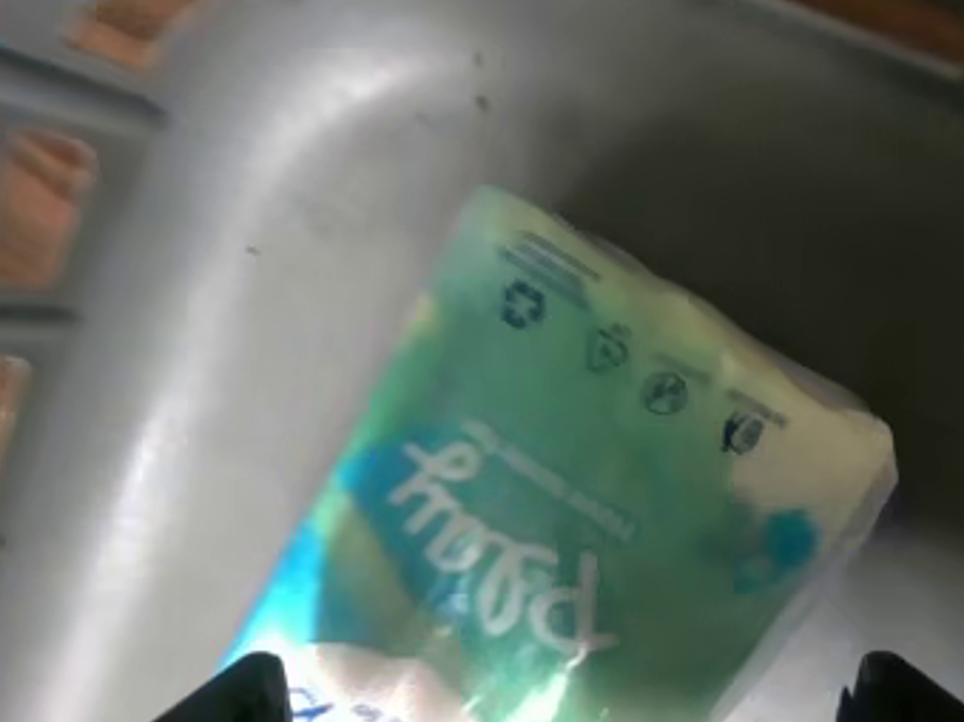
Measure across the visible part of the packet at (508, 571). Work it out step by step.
Actual size ≈ 4.8 cm
Edge pixels: (337, 472), (730, 701)
Size in pixels = √((730 − 337)² + (701 − 472)²) = 455 px
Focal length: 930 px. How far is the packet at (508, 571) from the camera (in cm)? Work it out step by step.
Depth = focal length × actual size ÷ size in pixels = 930 × 4.8 ÷ 455 = 9.8 cm
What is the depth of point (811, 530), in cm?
8.9
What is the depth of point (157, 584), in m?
0.14
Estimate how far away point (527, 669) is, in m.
0.10
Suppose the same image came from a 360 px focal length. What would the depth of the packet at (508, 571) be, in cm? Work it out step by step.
Depth = focal length × actual size ÷ size in pixels = 360 × 4.8 ÷ 455 = 3.8 cm
